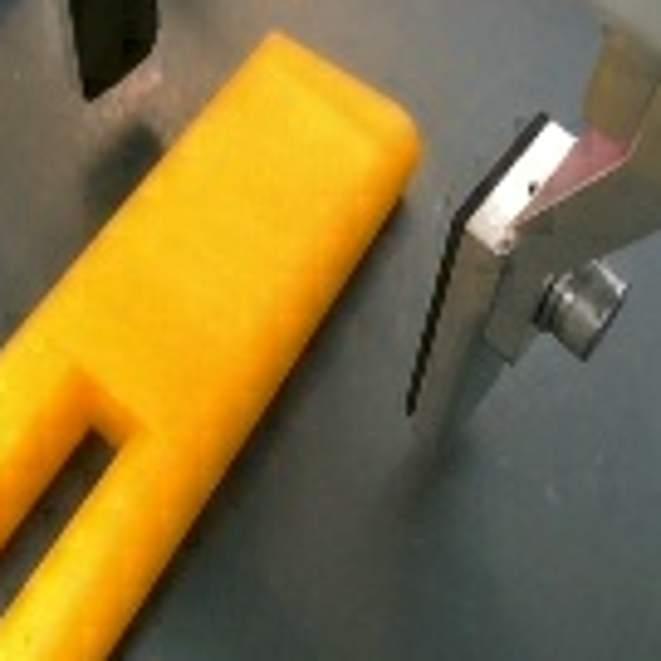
Between pixel (x=457, y=252) and pixel (x=477, y=555), the one that lies farther from the camera is pixel (x=477, y=555).
Ranking pixel (x=80, y=276) and pixel (x=252, y=119) by depth, the farther comes out as pixel (x=252, y=119).
The direct distance between pixel (x=252, y=119) and pixel (x=90, y=418) works out to 5.7 centimeters.
From the viewpoint of this photo, pixel (x=301, y=227) is 14.4 centimeters away.
The depth at pixel (x=266, y=423) is 14.1 centimeters.
The 3D distance between pixel (x=80, y=276) and pixel (x=457, y=252) comes to 6.7 centimeters.
The depth of pixel (x=90, y=418) is 12.8 centimeters.
